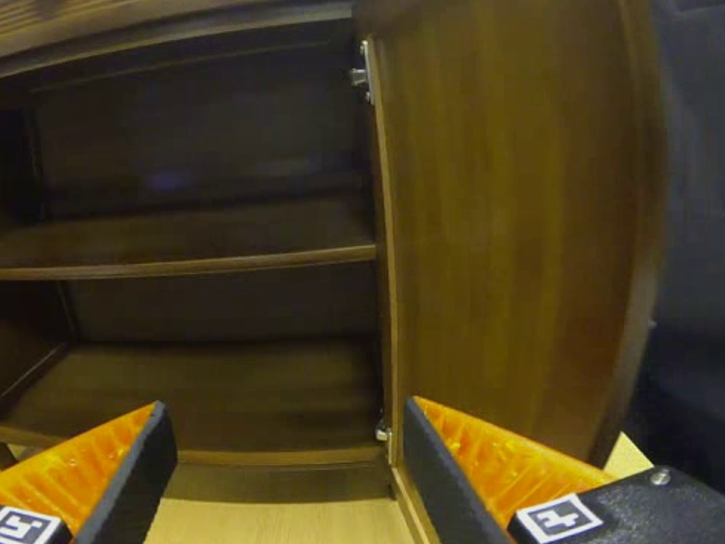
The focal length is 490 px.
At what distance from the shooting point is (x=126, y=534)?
93mm

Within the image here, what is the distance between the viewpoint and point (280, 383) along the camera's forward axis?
0.68 m

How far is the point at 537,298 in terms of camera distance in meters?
0.17

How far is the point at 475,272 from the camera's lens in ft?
0.75

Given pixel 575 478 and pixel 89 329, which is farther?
pixel 89 329

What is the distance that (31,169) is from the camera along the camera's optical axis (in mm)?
651

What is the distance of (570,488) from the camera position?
0.317ft

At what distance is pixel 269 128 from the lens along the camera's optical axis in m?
0.67

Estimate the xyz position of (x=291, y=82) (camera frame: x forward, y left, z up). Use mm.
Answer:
(652, 101, 320)

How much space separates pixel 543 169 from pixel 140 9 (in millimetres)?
332

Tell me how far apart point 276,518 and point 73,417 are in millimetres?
322

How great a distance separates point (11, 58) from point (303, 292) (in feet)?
1.95

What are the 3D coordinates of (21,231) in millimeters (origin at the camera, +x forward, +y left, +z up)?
(565, 494, 48)

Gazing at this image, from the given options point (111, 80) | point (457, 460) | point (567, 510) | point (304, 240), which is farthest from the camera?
point (111, 80)

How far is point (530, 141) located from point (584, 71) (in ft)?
0.14

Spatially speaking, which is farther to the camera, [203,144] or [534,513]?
[203,144]

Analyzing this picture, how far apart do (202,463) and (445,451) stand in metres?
0.50

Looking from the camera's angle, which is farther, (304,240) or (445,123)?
(304,240)

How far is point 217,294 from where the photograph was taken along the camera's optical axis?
0.78 metres

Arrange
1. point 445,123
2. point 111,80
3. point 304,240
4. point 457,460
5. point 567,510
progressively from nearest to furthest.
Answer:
point 567,510, point 457,460, point 445,123, point 304,240, point 111,80

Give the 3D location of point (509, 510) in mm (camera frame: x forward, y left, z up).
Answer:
(95, -36, -64)

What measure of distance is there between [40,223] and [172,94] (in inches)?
12.70

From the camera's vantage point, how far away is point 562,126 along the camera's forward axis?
13.4cm
